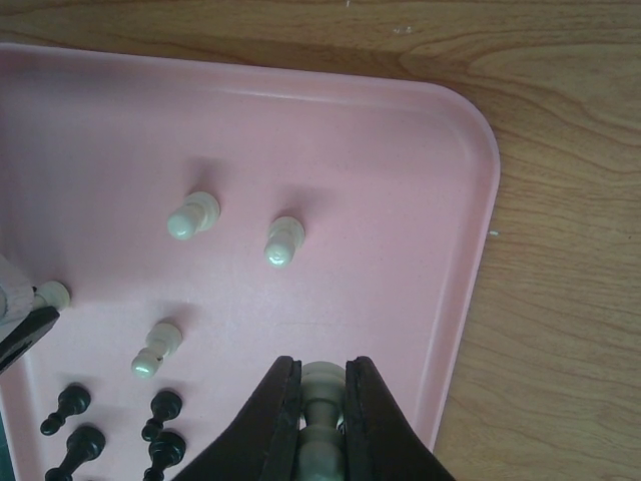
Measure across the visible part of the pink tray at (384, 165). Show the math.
True size ~ 21.1 cm
Edge pixels: (15, 263), (478, 263)
Size in pixels = 478 - 15 = 463 px
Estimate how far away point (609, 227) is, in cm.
16.4
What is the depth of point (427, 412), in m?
0.192
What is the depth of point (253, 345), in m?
0.191
